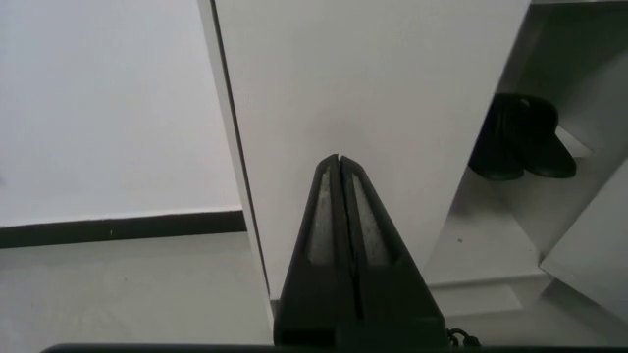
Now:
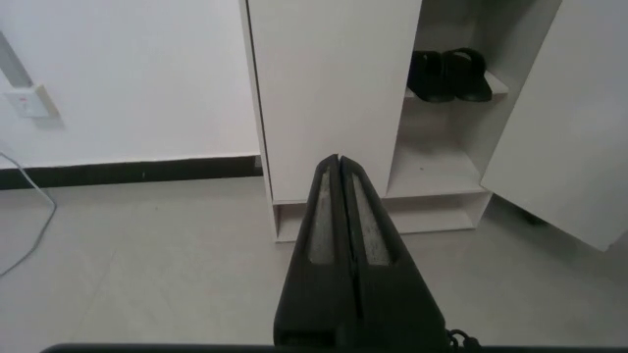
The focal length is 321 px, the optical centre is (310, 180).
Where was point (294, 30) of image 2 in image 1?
[297, 98]
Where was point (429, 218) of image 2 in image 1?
[466, 298]
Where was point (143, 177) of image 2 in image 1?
[110, 236]
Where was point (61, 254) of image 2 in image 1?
out of view
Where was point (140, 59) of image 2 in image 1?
[93, 101]
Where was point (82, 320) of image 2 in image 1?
out of view
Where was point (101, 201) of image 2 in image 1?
[55, 268]
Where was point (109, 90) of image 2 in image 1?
[56, 139]
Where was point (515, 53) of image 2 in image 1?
[608, 106]
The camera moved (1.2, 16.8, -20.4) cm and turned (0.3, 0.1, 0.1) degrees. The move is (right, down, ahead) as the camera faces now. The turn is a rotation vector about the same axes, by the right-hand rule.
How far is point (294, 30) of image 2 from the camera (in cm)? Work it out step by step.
Match in image 1: (297, 98)
Lens distortion: small
Corrected for the turn = (297, 98) rotated by (-0.3, -0.1, -0.1) degrees = (296, 100)
Parallax in y = 100 - 30 = 70 px
Pixels from centre = 100 - 180 = -80 px
Depth = (focal length · move down - pixels from centre · move ahead) / parallax = (321 · 16.8 - (-80) · (-20.4)) / 70 = (5392.8 - 1632) / 70 = 3760.8 / 70 = 53.7 cm
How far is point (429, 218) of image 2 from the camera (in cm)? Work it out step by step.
Match in image 1: (466, 298)
Lens distortion: small
Corrected for the turn = (466, 298) rotated by (-0.3, -0.1, -0.1) degrees = (466, 300)
Parallax in y = 300 - 218 = 82 px
Pixels from centre = 300 - 180 = 120 px
Depth = (focal length · move down - pixels from centre · move ahead) / parallax = (321 · 16.8 - 120 · (-20.4)) / 82 = (5392.8 - (-2448)) / 82 = 7840.8 / 82 = 95.6 cm
